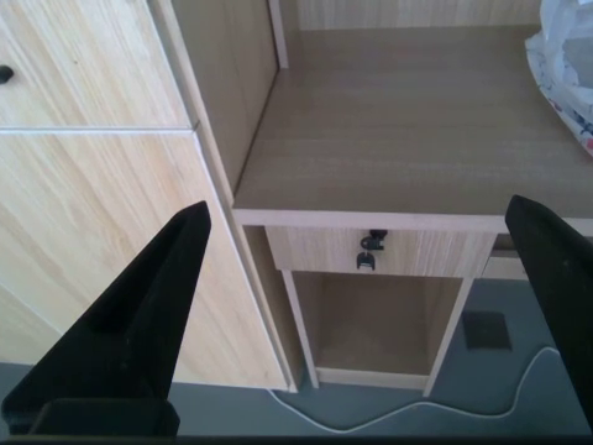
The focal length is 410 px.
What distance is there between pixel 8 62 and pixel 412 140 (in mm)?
414

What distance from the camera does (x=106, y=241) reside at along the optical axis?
0.526m

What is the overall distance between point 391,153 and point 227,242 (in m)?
0.226

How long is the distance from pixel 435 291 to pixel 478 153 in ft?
1.245

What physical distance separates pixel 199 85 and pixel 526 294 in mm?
972

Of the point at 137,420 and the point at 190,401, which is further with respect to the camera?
the point at 190,401

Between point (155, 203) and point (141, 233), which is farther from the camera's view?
point (141, 233)

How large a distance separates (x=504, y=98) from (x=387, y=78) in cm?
16.5

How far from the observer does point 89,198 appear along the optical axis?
0.469 m

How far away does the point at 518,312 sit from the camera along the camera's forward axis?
969mm

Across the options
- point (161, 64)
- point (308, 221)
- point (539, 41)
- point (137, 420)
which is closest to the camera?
point (137, 420)

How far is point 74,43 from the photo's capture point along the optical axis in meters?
0.334

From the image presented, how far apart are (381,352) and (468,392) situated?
234 mm

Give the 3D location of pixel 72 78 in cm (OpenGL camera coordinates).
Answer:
(-19.1, 12.3, -35.8)

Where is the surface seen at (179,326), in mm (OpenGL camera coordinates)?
(-31, -28, -110)

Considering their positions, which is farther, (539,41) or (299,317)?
(299,317)

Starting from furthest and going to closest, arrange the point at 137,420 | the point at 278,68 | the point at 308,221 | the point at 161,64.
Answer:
the point at 278,68, the point at 308,221, the point at 161,64, the point at 137,420

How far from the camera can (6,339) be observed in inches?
31.76

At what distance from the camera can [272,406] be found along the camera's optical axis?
900mm

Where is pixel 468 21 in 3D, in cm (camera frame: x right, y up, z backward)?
(28.9, 33.5, -66.2)

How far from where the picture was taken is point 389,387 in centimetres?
90.3

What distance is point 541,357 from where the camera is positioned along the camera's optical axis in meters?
0.899

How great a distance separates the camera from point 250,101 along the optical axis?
51.3cm
